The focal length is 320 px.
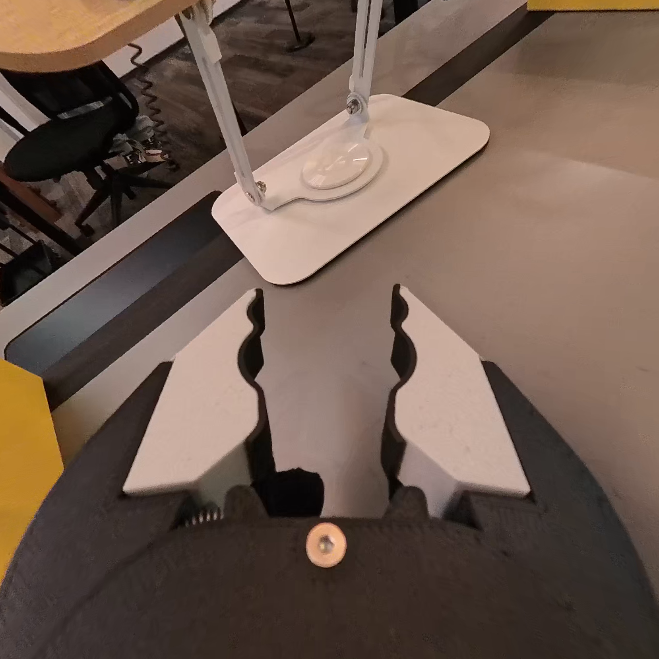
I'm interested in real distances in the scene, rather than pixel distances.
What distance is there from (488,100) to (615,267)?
206 millimetres

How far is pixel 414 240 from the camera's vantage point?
230mm

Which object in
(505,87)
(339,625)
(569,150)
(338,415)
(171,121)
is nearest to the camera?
(339,625)

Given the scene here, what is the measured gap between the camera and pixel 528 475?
6.3 cm

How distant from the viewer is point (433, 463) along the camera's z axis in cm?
6.5

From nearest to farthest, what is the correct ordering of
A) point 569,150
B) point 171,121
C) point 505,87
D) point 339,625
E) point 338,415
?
1. point 339,625
2. point 338,415
3. point 569,150
4. point 505,87
5. point 171,121

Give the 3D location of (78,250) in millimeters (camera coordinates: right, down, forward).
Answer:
(-1221, -389, 1544)

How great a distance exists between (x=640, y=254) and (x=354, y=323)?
6.49 inches

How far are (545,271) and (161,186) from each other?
1906 millimetres

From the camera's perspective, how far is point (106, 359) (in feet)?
0.844

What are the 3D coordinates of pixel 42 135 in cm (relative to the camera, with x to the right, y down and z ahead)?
(-134.9, -91.3, 147.8)

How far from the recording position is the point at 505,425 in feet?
0.240

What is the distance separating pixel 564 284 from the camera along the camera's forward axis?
7.17 inches

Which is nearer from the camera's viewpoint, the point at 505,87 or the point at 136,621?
the point at 136,621

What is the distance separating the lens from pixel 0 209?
139.7 centimetres

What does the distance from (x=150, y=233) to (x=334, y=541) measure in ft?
1.202

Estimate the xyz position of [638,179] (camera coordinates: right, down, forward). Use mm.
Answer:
(197, -97, 203)

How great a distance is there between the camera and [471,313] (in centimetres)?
18.9

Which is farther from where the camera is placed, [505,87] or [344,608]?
[505,87]

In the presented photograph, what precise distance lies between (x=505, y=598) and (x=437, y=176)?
266 mm

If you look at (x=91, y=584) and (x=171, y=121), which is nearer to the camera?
(x=91, y=584)

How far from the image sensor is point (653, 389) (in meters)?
0.146

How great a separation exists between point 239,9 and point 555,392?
16.483 feet
